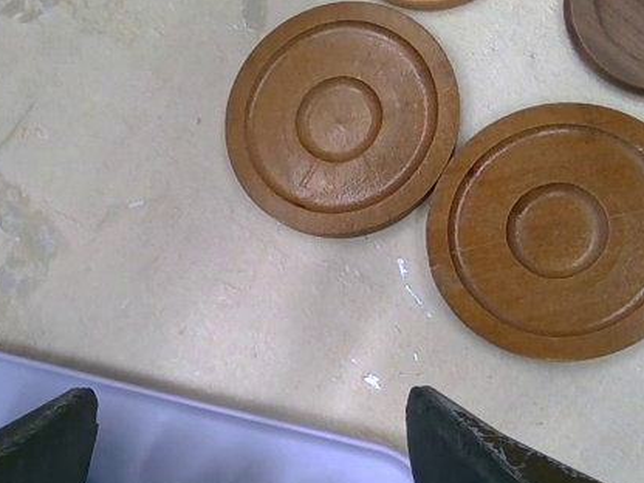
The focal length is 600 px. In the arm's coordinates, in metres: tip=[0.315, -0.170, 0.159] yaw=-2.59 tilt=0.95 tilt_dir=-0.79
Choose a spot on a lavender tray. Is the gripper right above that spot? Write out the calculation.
Lavender tray: at (277, 477)
Spot straight below the gripper: (353, 379)
Gap right in the image ~ -0.036 m
Gap up in the image ~ -0.046 m
Image right, in the arm's axes = (cos(yaw), sin(yaw)) = (cos(-2.59), sin(-2.59)) = (-0.852, -0.524)
Image up, in the arm's axes = (-sin(yaw), cos(yaw)) = (0.524, -0.852)
Move = gap right * image right + gap up * image up = -0.036 * (-0.852, -0.524) + (-0.046) * (0.524, -0.852) = (0.007, 0.058) m
Goal = tip + move = (0.315, -0.170) + (0.007, 0.058) = (0.322, -0.112) m
Length of the move = sqrt(0.007**2 + 0.058**2) = 0.058 m
Lined up (within 0.02 m)? 0.058 >= 0.02, so no
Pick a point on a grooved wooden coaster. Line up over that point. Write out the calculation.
Grooved wooden coaster: at (565, 222)
Spot straight below the gripper: (353, 379)
Gap right in the image ~ 0.094 m
Gap up in the image ~ 0.068 m
Image right, in the arm's axes = (cos(yaw), sin(yaw)) = (cos(-2.59), sin(-2.59)) = (-0.852, -0.524)
Image up, in the arm's axes = (-sin(yaw), cos(yaw)) = (0.524, -0.852)
Move = gap right * image right + gap up * image up = 0.094 * (-0.852, -0.524) + 0.068 * (0.524, -0.852) = (-0.044, -0.107) m
Goal = tip + move = (0.315, -0.170) + (-0.044, -0.107) = (0.271, -0.277) m
Length of the move = sqrt((-0.044)**2 + (-0.107)**2) = 0.116 m
Lined up before the move (within 0.02 m)? 0.116 >= 0.02, so no
